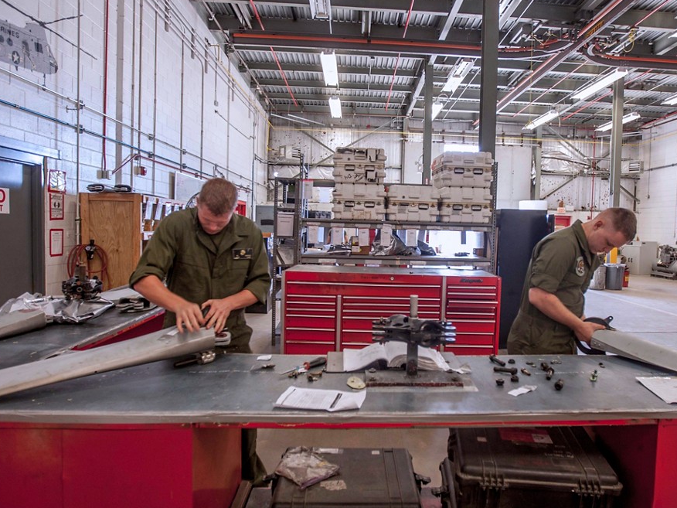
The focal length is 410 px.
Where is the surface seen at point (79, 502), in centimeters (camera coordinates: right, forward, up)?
(-78, 139, -76)

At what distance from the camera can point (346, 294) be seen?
3990 millimetres

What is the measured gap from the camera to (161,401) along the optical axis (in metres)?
1.46

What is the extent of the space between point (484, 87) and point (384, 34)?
301cm

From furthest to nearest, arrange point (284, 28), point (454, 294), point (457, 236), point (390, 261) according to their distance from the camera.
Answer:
point (457, 236) > point (284, 28) > point (390, 261) > point (454, 294)

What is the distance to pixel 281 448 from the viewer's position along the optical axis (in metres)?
2.92

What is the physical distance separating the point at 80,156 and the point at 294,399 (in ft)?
13.1

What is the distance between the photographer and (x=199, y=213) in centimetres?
221

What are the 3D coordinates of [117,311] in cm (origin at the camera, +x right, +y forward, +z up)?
(-138, 287, -37)

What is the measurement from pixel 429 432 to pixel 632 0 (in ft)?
20.2

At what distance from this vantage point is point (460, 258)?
15.2 ft

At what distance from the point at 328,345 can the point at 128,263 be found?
7.29ft

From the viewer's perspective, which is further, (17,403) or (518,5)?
(518,5)

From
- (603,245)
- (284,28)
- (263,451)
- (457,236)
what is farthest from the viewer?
(457,236)

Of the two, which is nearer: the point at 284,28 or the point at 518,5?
the point at 518,5

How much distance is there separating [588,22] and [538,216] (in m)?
3.98

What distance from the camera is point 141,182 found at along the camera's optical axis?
557 centimetres

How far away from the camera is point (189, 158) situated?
7.11 meters

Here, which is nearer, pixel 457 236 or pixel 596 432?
pixel 596 432

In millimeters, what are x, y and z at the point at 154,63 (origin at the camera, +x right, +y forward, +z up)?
(-2326, 5692, 2481)

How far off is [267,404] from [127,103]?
190 inches

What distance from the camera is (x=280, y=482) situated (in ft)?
5.37

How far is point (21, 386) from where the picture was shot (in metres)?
1.46
